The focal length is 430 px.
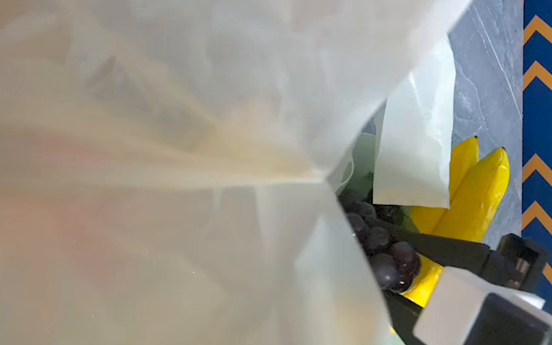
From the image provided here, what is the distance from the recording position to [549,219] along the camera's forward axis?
2.310 feet

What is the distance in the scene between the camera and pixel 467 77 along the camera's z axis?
1.843 feet

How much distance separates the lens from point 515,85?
665mm

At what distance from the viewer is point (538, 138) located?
0.72 meters

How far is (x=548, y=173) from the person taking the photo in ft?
2.32

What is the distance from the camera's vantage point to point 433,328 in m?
0.16
